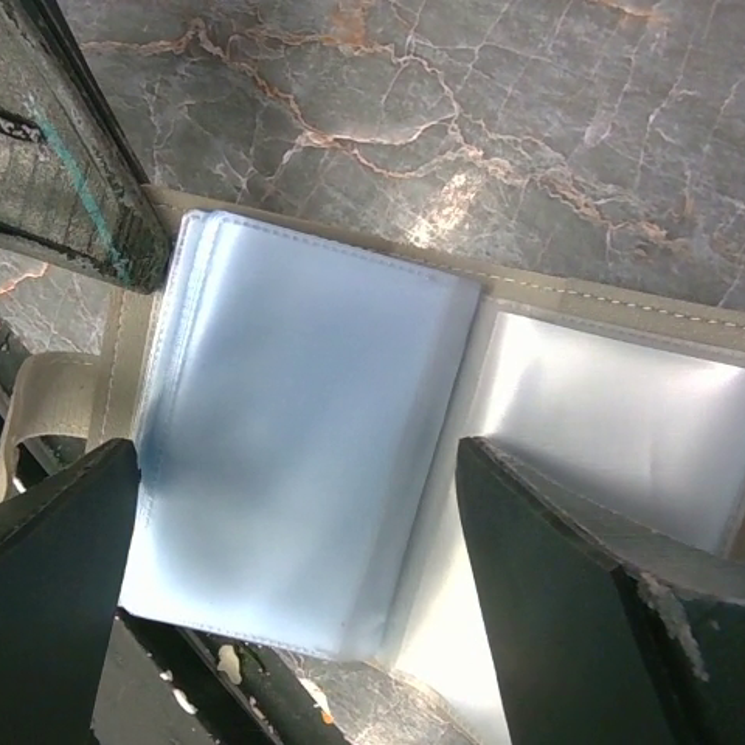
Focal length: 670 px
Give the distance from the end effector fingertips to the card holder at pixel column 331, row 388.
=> roughly 17 mm
